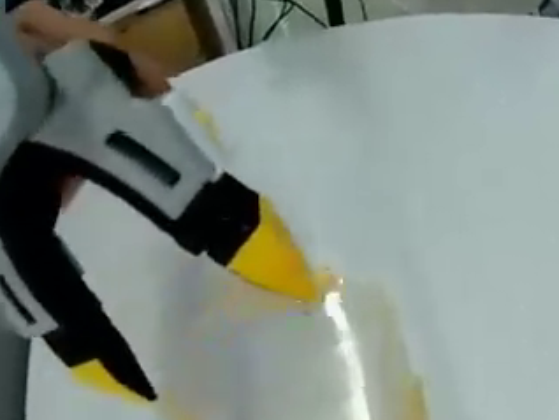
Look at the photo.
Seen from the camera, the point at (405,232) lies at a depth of 26.7 centimeters.
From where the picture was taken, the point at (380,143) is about 33.7 centimeters away.
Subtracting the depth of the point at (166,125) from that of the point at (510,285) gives 11.6 centimeters.
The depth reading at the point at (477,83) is 37.4 centimeters.
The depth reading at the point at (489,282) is 22.3 centimeters.
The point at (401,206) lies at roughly 28.3 centimeters from the camera.
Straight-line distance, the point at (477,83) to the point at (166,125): 39.6 centimeters.
